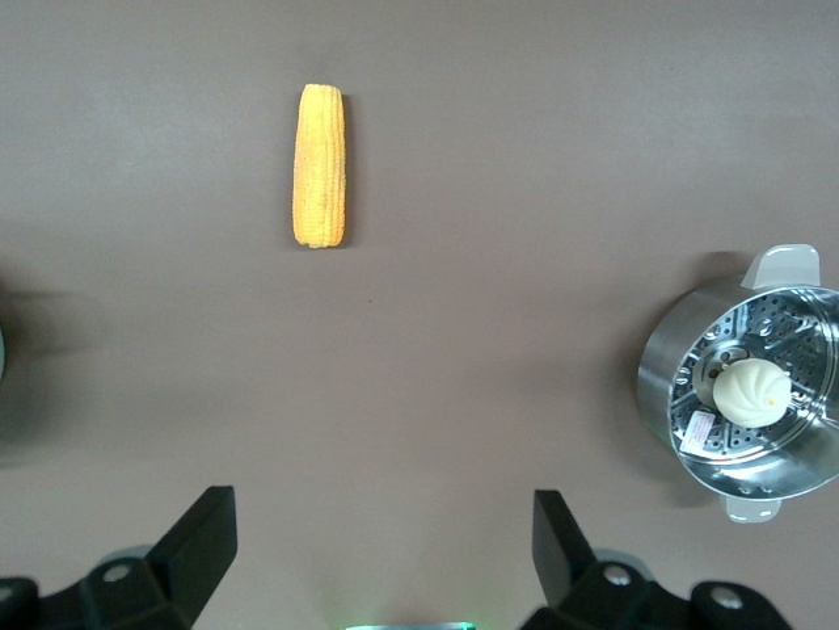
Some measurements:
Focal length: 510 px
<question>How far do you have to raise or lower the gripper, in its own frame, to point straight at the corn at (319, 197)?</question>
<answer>13.6 cm up</answer>
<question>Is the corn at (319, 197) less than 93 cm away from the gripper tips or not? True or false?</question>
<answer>True</answer>
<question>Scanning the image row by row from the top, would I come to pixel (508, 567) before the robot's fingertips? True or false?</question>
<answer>False</answer>
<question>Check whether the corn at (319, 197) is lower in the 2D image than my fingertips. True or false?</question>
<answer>False</answer>
